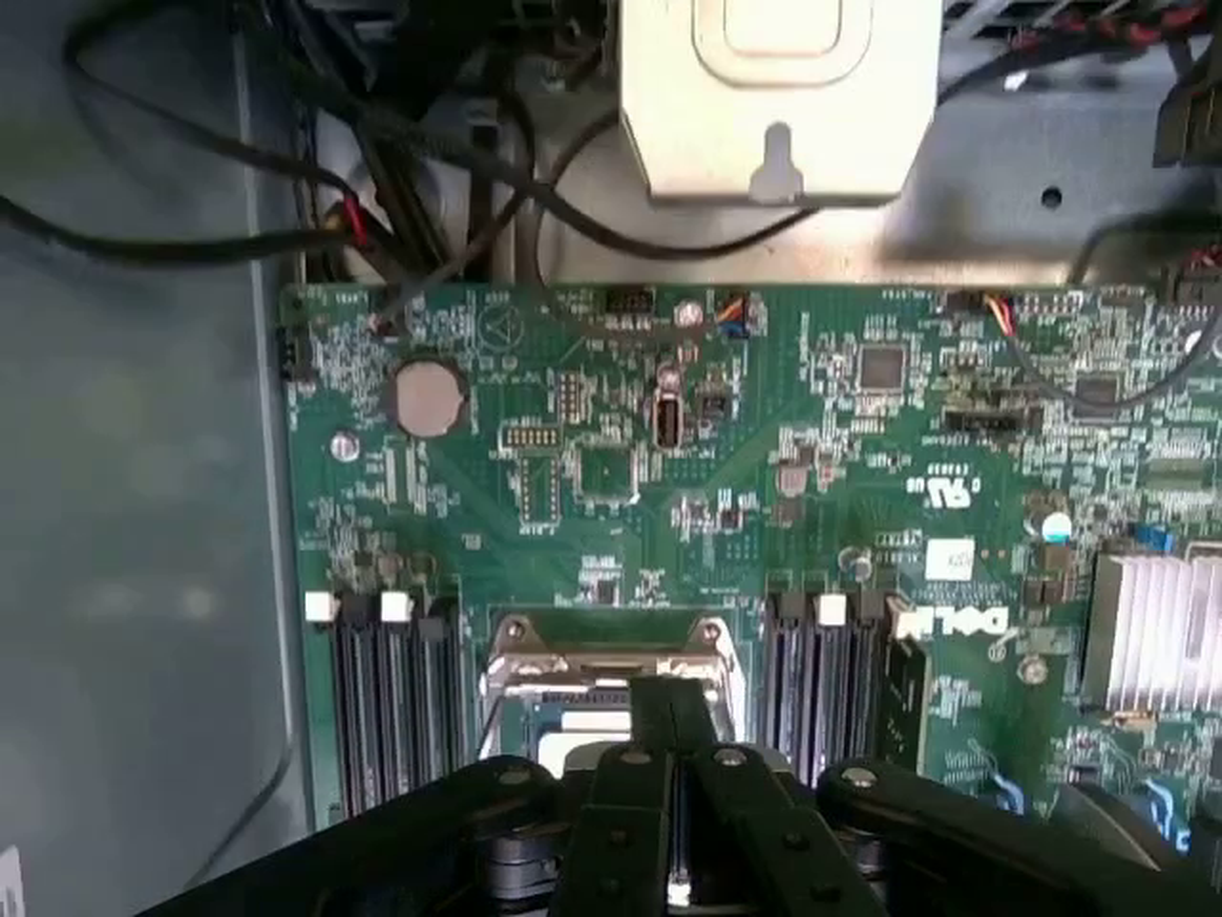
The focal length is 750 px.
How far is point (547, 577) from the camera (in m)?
0.216
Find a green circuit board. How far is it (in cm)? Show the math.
Position in the image: (663, 457)
Edge pixels: (292, 493), (1092, 558)
Apparent size = √((1092 - 292)² + (558 - 493)²) = 803 px
Real size ≈ 22.8 cm
Distance = focal length × real size / apparent size = 750 × 22.8 / 803 = 21.3 cm
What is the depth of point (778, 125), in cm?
11.5
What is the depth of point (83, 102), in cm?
13.4
